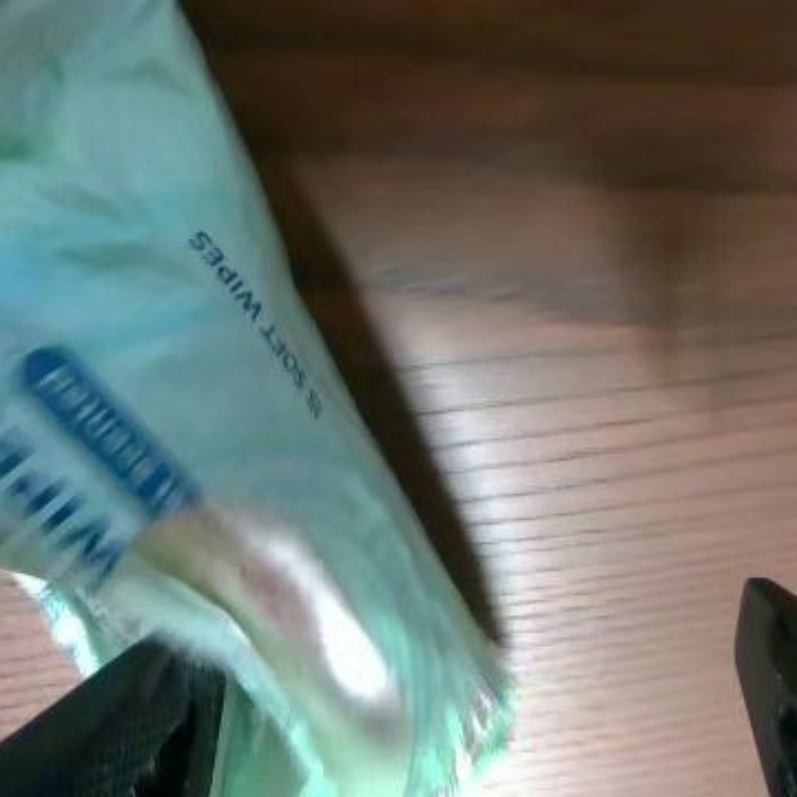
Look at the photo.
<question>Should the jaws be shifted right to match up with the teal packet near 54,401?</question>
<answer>no</answer>
